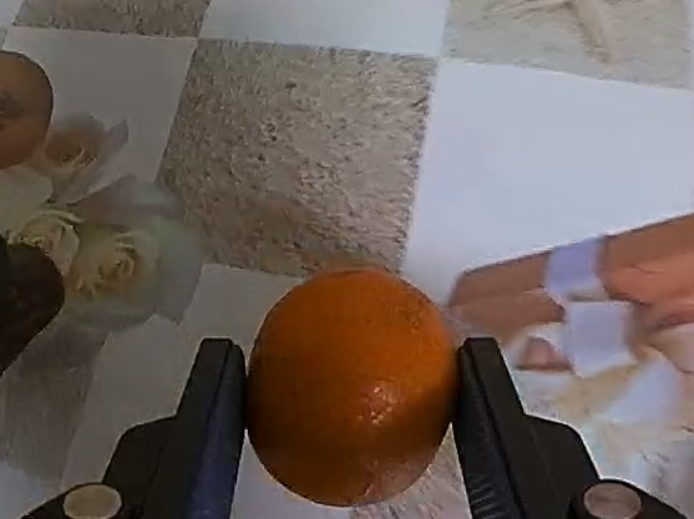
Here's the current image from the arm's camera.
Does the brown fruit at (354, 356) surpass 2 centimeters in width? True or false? True.
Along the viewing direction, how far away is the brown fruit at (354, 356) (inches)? 4.3 inches.
